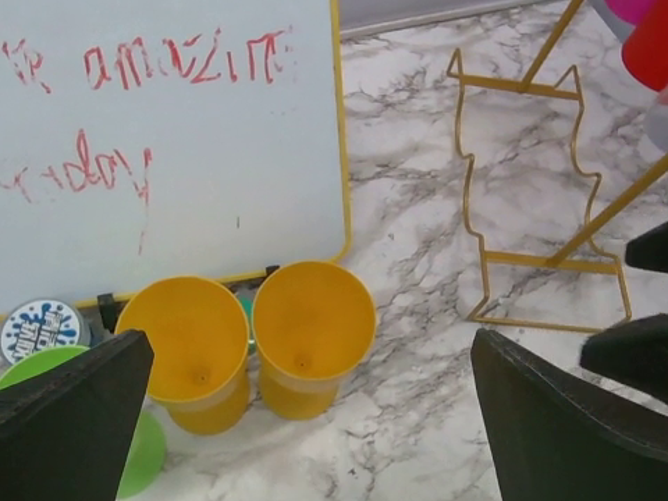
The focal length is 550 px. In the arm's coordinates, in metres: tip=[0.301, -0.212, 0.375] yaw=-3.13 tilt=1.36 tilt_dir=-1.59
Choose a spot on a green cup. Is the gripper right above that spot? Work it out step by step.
Green cup: at (144, 465)
Going straight down, the gripper lands at: (264, 489)
Error right in the picture ≈ -0.103 m
Error up in the picture ≈ 0.017 m
Picture right, in the arm's axes = (cos(yaw), sin(yaw)) = (cos(-3.13), sin(-3.13)) = (-1.000, -0.012)
Picture up, in the arm's axes = (-sin(yaw), cos(yaw)) = (0.012, -1.000)
Move = error right × picture right + error up × picture up = -0.103 × (-1.000, -0.012) + 0.017 × (0.012, -1.000) = (0.103, -0.016) m
New position = tip + move = (0.301, -0.212) + (0.103, -0.016) = (0.404, -0.228) m
Length of the move = √(0.103² + (-0.016)²) = 0.104 m
Lined up (within 0.02 m)? 0.104 ≥ 0.02, so no
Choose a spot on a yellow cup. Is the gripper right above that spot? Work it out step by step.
Yellow cup: at (194, 322)
Going straight down, the gripper lands at: (264, 489)
Error right in the picture ≈ -0.062 m
Error up in the picture ≈ 0.102 m
Picture right, in the arm's axes = (cos(yaw), sin(yaw)) = (cos(-3.13), sin(-3.13)) = (-1.000, -0.012)
Picture up, in the arm's axes = (-sin(yaw), cos(yaw)) = (0.012, -1.000)
Move = error right × picture right + error up × picture up = -0.062 × (-1.000, -0.012) + 0.102 × (0.012, -1.000) = (0.063, -0.101) m
New position = tip + move = (0.301, -0.212) + (0.063, -0.101) = (0.364, -0.313) m
Length of the move = √(0.063² + (-0.101)²) = 0.119 m
Lined up (within 0.02 m)? 0.119 ≥ 0.02, so no
